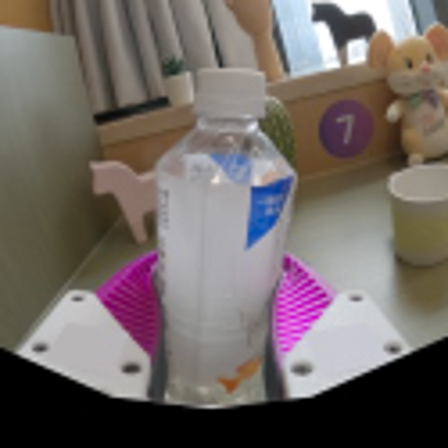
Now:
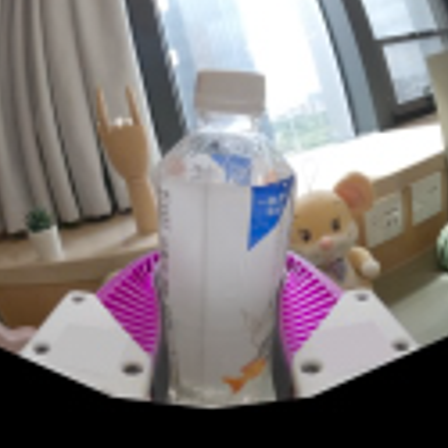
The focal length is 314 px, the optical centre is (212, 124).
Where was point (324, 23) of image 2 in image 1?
out of view
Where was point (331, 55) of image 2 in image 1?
out of view
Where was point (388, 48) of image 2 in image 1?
out of view
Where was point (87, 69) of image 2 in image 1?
out of view
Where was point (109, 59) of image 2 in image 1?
out of view
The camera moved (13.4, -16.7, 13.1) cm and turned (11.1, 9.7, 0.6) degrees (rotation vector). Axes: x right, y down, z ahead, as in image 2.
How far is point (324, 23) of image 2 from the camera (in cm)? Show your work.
Same point in image 1: out of view, so can't triangulate
Depth by eye ~ 119.7 cm
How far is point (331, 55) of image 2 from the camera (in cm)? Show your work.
Same point in image 1: out of view, so can't triangulate
Depth by eye ~ 119.7 cm
